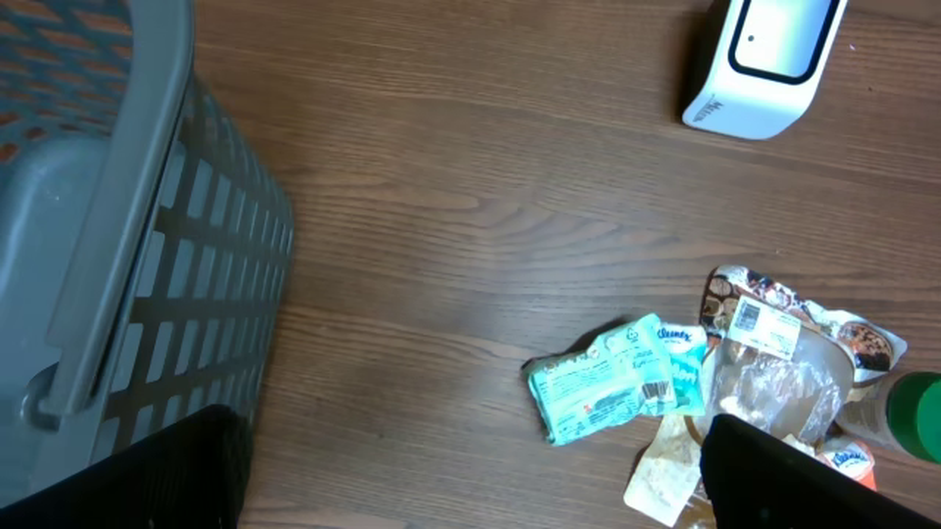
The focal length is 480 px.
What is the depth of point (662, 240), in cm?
43.1
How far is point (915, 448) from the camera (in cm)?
34.7
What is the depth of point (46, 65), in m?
0.288
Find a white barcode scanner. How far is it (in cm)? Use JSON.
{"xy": [766, 43], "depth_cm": 37.8}
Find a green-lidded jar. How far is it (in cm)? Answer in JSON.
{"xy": [893, 419], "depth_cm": 35.4}
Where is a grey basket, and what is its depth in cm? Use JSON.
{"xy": [149, 219], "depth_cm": 16.1}
